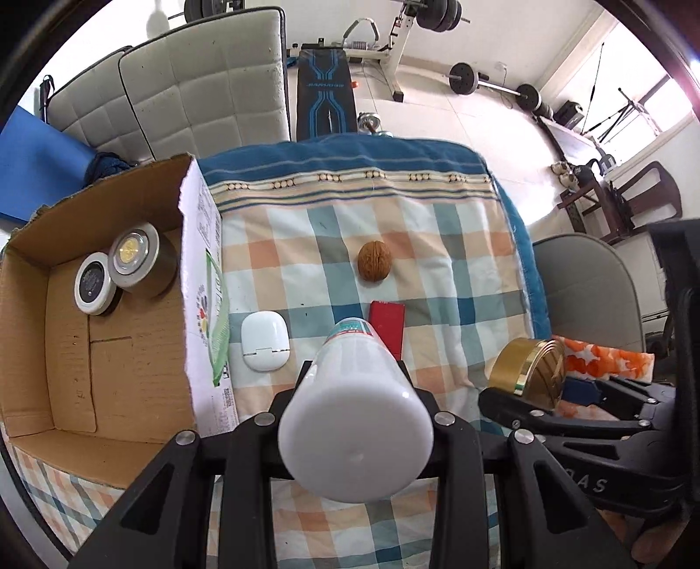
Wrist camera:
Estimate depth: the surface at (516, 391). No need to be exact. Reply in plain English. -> The z-distance from the camera to the surface at (516, 391) is 13 centimeters.
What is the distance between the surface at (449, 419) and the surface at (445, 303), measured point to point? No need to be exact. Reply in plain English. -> The surface at (449, 419) and the surface at (445, 303) are 22 centimeters apart.
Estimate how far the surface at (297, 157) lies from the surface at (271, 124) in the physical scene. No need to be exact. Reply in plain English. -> A string stretched from the surface at (271, 124) to the surface at (297, 157) would measure 44 centimeters.
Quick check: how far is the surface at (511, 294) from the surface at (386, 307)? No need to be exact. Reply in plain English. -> distance from the surface at (511, 294) to the surface at (386, 307) is roughly 16 centimeters
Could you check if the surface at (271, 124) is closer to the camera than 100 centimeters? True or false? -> true
